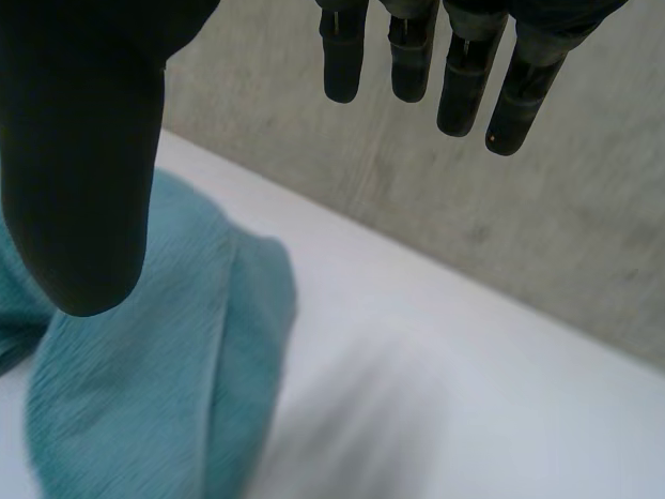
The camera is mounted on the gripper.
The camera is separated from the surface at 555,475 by 0.415 metres.
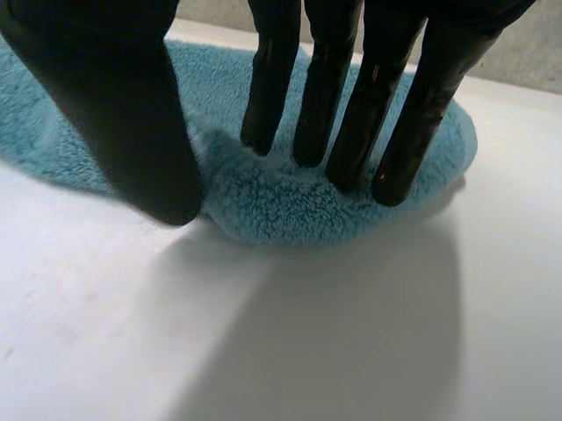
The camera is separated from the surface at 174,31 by 0.617 metres.
